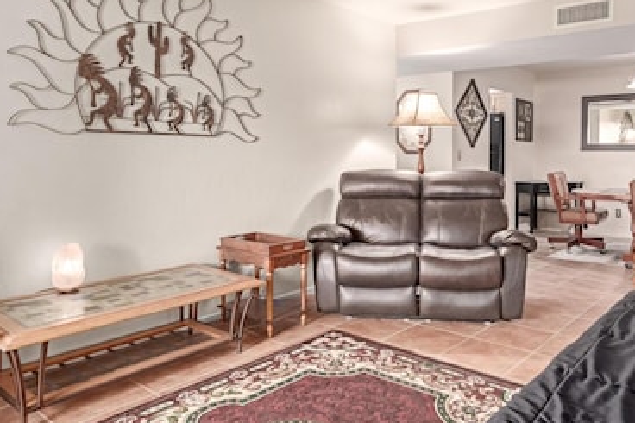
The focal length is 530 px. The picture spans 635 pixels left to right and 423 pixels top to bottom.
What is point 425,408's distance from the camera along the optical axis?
2.36 meters

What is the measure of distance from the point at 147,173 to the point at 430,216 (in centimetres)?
200

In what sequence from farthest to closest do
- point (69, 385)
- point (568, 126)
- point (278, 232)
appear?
point (568, 126)
point (278, 232)
point (69, 385)

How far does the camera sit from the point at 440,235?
3.89 m

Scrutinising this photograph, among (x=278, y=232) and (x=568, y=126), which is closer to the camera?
(x=278, y=232)

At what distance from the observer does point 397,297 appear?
3552mm

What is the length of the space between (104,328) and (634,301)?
2.82 metres

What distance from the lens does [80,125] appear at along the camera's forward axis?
3099 mm

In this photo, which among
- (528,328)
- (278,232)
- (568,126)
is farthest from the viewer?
(568,126)

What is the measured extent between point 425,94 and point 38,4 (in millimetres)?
2722

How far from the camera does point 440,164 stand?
6.48 meters

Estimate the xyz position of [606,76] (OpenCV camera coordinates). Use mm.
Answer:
(4145, -1928, 7019)

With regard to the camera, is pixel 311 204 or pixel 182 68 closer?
pixel 182 68

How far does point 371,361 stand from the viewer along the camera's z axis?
2.90 metres

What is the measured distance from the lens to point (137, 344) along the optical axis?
3349 millimetres

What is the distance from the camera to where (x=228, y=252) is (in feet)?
11.8

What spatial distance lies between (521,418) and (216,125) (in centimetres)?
306

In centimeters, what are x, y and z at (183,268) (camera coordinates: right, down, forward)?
(-81, 34, 344)

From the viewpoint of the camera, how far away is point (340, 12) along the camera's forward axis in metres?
4.46

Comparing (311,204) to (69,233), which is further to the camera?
(311,204)

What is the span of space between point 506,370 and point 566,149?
584cm

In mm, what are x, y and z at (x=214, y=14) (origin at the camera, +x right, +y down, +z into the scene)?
(-685, -1344, 3602)

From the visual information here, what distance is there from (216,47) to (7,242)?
1701mm
